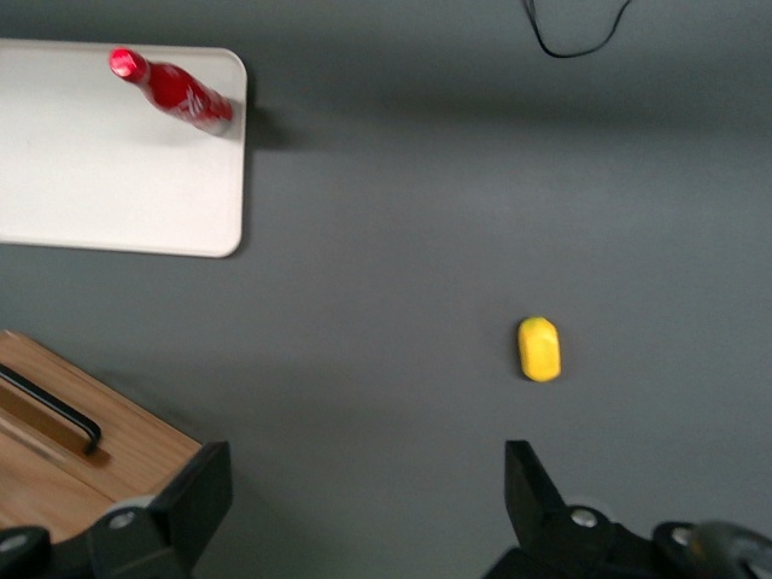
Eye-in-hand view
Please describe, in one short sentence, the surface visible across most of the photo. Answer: It is a plain, smooth grey surface.
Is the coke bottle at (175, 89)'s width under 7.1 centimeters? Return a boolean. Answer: True
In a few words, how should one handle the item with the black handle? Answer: Pull the handle gently and steadily.
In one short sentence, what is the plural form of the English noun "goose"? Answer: The plural form of "goose" is "geese".
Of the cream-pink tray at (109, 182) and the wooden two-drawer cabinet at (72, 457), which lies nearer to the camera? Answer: The wooden two-drawer cabinet
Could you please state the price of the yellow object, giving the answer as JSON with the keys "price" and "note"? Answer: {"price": null, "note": "The price cannot be determined from the photo."}
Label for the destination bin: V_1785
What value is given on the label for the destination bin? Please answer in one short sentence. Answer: The label for the destination bin gives the value V_1785.
